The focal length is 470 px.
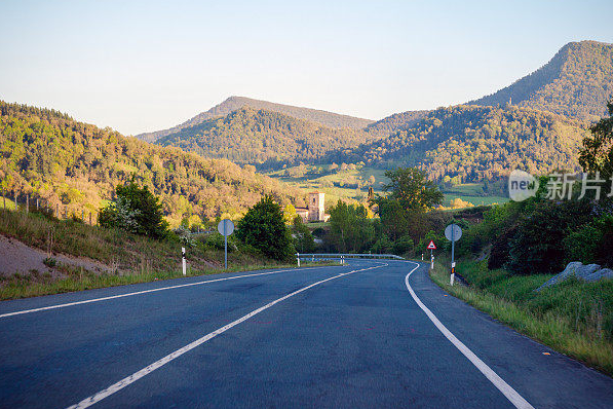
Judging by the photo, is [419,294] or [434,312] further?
[419,294]

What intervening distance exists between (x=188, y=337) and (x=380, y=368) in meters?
2.72

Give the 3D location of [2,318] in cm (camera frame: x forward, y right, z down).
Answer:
(733, -457, 170)

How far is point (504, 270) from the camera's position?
96.4 feet

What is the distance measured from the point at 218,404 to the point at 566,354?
16.8 ft

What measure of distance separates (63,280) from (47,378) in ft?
38.7

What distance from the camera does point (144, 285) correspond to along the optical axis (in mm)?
14785

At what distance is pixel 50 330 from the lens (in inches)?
258

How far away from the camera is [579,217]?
969 inches

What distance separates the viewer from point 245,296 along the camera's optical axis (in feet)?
39.2

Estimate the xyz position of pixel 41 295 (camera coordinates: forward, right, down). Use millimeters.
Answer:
(11080, -6053, 2071)

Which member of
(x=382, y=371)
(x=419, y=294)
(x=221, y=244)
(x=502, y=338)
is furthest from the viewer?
(x=221, y=244)

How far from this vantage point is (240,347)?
5.96 meters

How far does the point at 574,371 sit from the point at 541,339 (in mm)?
2267

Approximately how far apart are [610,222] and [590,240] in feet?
4.10

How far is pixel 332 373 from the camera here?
16.1ft

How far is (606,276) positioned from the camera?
1445cm

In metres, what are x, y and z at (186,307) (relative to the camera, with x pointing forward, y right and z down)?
(9.38, -2.35, 2.02)

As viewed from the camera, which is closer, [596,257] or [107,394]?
[107,394]

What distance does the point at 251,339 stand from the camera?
21.4 ft

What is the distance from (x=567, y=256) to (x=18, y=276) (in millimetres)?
23386

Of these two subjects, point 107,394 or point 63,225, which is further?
point 63,225

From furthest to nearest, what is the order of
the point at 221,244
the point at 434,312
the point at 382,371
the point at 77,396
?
1. the point at 221,244
2. the point at 434,312
3. the point at 382,371
4. the point at 77,396
